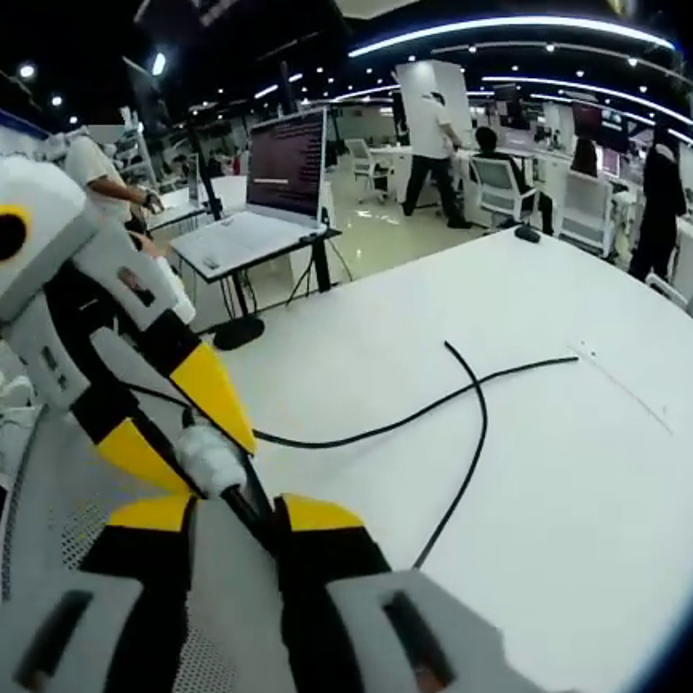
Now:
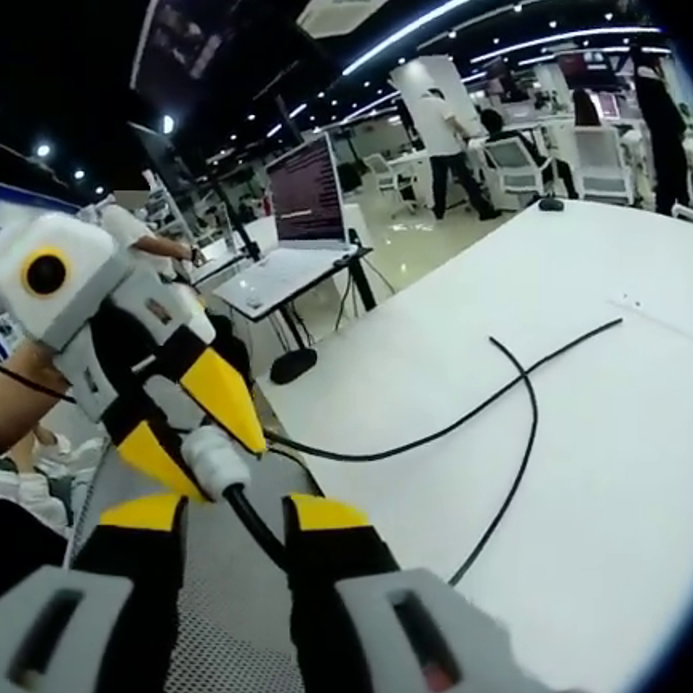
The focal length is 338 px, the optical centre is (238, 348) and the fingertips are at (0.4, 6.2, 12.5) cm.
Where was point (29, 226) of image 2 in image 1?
out of view
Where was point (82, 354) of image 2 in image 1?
[38, 326]
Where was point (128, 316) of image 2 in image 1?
[94, 283]
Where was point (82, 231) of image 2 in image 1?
[50, 182]
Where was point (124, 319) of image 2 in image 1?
[87, 285]
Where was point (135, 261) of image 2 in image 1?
[103, 218]
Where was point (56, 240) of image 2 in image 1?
[20, 195]
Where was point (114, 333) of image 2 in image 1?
[75, 301]
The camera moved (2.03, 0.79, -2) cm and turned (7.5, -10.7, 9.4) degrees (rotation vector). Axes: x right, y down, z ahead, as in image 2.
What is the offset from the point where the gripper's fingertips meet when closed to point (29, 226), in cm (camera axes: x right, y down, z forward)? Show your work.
Match in image 1: out of view, so can't triangulate
Depth by eye ~ 15.1 cm
Right of the camera ~ -11.5 cm
Down from the camera ~ -6.7 cm
Offset = (right, down, depth) - fingertips = (-11.5, -6.7, 15.1) - (0.4, 6.2, 12.5) = (-11.9, -12.9, 2.6) cm
Between the fingers? no
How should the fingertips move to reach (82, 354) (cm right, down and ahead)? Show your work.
Match in image 1: (38, 326)
Lens distortion: too large to triangulate
Depth by eye ~ 18.4 cm
Right of the camera ~ -9.2 cm
Down from the camera ~ 0.4 cm
Offset = (right, down, depth) - fingertips = (-9.2, 0.4, 18.4) - (0.4, 6.2, 12.5) = (-9.6, -5.8, 5.9) cm
Between the fingers? no
